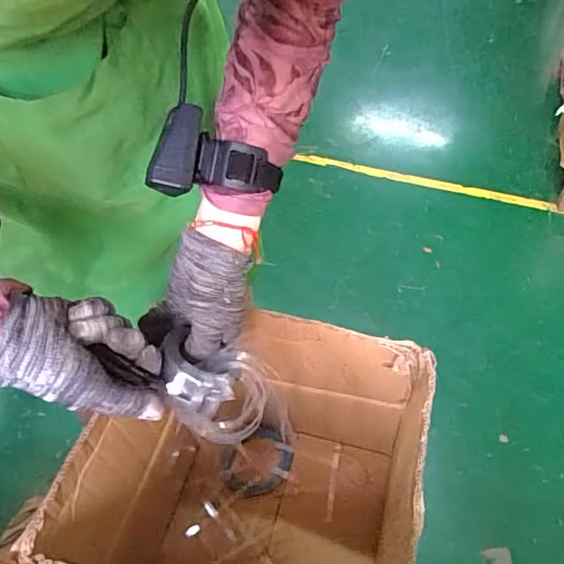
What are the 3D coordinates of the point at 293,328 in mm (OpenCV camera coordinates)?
(15, 52, 586)

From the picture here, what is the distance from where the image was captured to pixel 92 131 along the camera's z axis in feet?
1.53

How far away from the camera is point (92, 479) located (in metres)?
0.53

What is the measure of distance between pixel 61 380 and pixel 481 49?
7.418 feet

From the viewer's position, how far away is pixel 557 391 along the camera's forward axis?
3.882 feet

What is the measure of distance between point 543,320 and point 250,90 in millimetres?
1188

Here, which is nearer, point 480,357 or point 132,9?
point 132,9

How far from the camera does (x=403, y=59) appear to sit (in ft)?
6.55

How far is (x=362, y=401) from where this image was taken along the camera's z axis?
0.67 metres

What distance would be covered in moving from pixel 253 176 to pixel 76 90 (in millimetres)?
147

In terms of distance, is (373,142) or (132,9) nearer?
(132,9)

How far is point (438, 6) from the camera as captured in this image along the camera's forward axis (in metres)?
2.21

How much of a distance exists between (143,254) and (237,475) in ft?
1.15

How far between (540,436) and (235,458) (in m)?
0.74

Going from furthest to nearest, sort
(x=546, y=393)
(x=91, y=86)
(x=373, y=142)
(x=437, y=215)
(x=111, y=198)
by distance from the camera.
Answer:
(x=373, y=142) → (x=437, y=215) → (x=546, y=393) → (x=111, y=198) → (x=91, y=86)

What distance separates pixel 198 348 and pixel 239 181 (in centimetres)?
14.0

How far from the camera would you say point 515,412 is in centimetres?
115.9

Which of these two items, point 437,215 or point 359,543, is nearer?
point 359,543

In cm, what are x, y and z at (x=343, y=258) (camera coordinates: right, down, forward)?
(18.3, -6.5, 151.0)

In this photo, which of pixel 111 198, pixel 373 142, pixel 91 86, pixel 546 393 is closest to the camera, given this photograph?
pixel 91 86

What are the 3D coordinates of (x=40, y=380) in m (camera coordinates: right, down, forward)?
(-0.153, 0.064, 0.353)

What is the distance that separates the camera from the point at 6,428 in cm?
122.4

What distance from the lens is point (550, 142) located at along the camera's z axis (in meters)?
1.74
